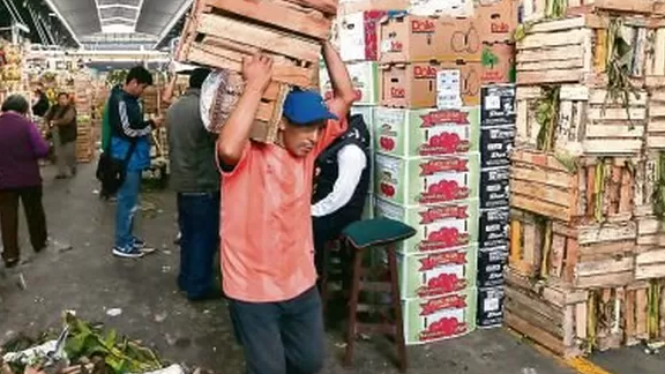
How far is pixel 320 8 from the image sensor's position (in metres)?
2.84

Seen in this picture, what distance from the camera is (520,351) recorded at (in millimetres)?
5063

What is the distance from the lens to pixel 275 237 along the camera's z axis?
9.84 ft

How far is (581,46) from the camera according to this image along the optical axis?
4.70m

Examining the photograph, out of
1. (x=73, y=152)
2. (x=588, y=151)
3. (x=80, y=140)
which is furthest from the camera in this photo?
(x=80, y=140)

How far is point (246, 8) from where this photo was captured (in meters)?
2.66

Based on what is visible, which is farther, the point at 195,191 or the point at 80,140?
the point at 80,140

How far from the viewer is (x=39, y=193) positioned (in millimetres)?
7128

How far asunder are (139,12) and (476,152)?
29602mm

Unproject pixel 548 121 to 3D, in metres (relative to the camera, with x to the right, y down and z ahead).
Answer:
(1.75, -0.54, 5.05)

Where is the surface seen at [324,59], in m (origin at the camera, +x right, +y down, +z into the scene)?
(-0.05, -0.71, 3.23)

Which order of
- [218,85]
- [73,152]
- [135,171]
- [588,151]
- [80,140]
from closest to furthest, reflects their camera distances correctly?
[218,85]
[588,151]
[135,171]
[73,152]
[80,140]

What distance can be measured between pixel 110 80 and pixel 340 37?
598 inches

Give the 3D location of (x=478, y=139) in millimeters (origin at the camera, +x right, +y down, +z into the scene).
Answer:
(1250, -423, 5291)

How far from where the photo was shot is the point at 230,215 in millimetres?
3046

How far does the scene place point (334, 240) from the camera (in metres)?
5.33

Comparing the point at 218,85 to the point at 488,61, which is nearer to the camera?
the point at 218,85

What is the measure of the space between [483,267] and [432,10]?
2.66 metres

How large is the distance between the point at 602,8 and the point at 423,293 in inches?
103

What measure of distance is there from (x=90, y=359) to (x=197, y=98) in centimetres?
303

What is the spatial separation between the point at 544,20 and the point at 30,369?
4691mm

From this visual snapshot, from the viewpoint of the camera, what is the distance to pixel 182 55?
273cm

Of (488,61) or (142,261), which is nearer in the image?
(488,61)
